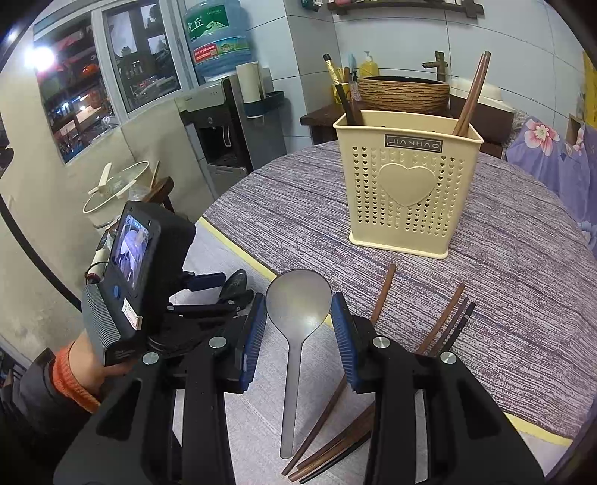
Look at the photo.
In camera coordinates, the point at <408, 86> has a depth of 567 mm.
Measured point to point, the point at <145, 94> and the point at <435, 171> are 1213 mm apart.
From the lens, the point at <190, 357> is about 67 mm away.
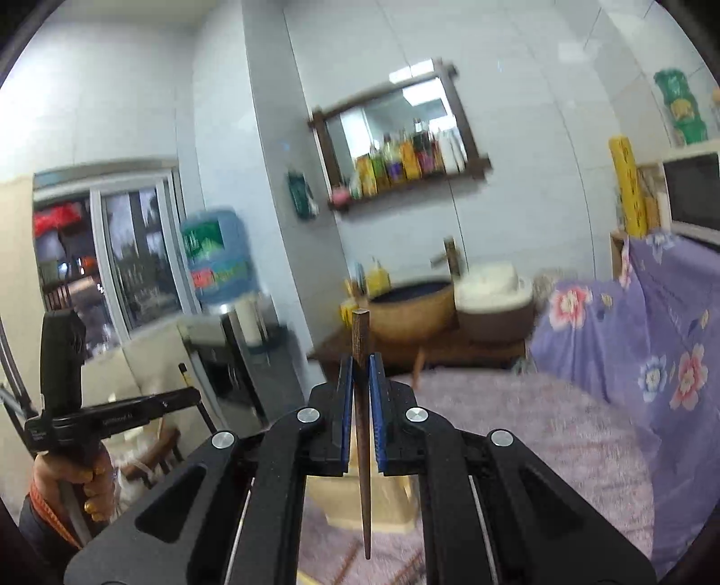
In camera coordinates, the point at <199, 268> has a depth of 962 mm.
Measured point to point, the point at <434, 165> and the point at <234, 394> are 1262 mm apart.
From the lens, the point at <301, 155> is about 1181 mm away.
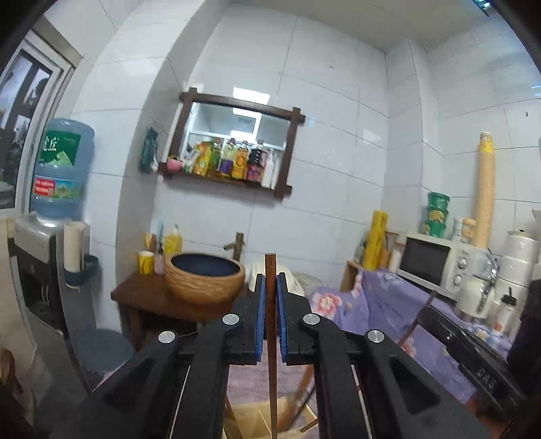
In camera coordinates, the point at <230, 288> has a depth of 822 mm.
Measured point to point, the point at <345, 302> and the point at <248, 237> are 643 mm apart.
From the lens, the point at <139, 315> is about 698 mm away.
